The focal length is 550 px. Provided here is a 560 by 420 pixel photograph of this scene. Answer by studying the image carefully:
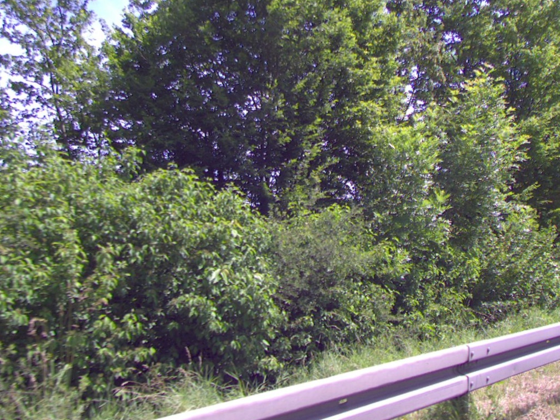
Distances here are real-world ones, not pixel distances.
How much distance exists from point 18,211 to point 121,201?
1339 millimetres

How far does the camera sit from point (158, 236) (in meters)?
5.01

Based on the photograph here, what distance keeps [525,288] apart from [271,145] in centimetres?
596

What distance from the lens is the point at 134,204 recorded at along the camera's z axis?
16.5ft

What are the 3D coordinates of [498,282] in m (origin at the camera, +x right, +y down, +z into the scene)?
(3.59, 1.16, 9.19)

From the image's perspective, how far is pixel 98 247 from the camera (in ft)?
15.7

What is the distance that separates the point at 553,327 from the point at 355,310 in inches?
129

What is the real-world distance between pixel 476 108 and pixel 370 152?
9.77 ft

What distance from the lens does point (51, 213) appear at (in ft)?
14.6

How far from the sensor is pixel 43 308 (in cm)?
458

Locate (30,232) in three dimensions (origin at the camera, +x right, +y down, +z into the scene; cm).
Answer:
(-201, 18, 434)

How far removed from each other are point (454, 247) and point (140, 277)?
6909 mm

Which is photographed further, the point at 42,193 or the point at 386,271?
the point at 386,271

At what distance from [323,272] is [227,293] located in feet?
5.25

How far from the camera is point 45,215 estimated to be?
14.6 ft

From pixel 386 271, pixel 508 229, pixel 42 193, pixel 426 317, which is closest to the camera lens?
pixel 42 193

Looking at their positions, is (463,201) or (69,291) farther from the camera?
(463,201)

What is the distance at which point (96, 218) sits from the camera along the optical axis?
4.76 metres

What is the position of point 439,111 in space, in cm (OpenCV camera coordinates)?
(302, -179, 1067)

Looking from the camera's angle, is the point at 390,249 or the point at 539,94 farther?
the point at 539,94

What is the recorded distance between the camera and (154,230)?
16.2 feet

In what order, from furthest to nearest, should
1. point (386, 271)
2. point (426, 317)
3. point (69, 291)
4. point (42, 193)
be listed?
point (426, 317) > point (386, 271) > point (42, 193) > point (69, 291)

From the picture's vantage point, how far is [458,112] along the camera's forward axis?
10258 millimetres
